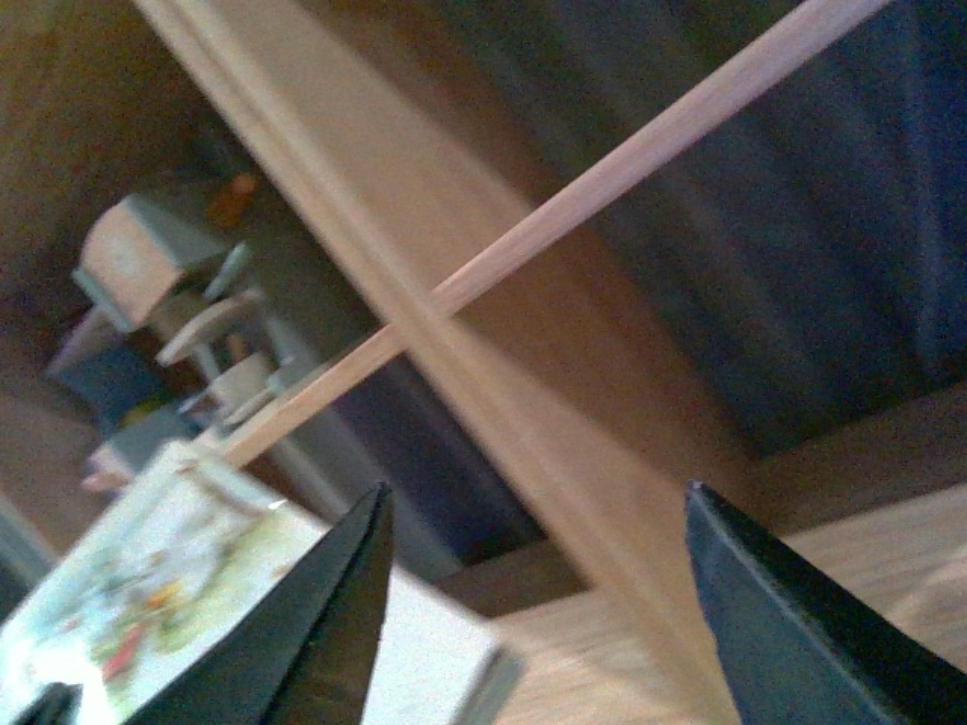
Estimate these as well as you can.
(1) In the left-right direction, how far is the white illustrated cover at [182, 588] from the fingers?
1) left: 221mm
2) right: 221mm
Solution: 1
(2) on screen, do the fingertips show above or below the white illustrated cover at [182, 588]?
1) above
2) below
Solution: 1
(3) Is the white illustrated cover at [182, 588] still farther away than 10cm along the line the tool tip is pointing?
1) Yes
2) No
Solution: 1
